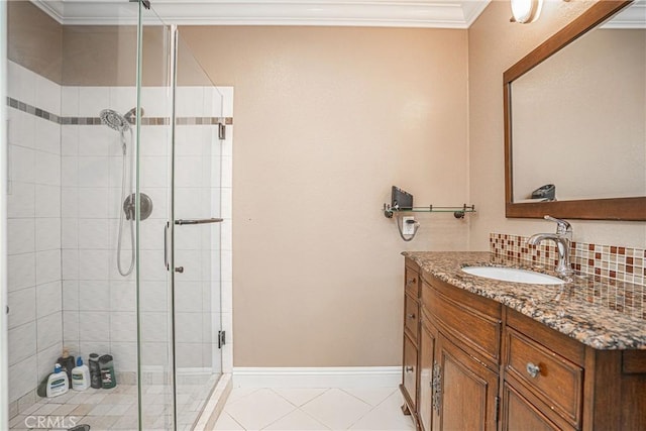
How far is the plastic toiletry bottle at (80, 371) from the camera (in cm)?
147.9
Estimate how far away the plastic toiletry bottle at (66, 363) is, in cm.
147.4
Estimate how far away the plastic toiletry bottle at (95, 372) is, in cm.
151.5
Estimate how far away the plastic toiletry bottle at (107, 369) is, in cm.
150.5
